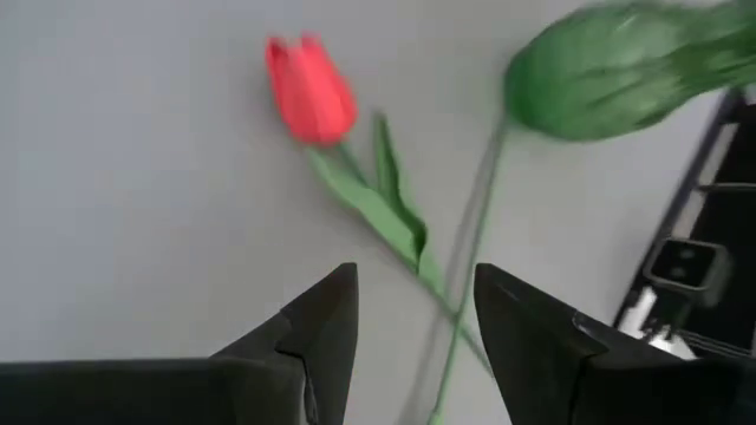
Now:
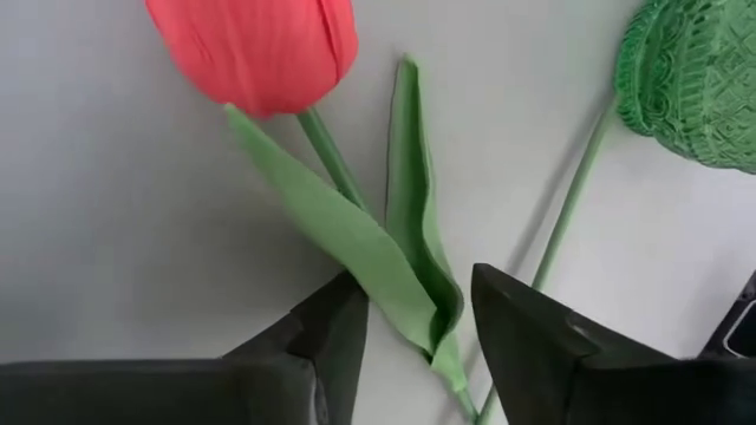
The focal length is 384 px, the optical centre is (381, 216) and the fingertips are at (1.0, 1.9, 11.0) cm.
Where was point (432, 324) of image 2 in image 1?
[414, 244]
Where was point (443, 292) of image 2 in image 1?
[416, 226]
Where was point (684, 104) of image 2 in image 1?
[550, 103]
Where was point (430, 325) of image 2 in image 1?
[412, 245]
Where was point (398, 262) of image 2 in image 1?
[389, 213]
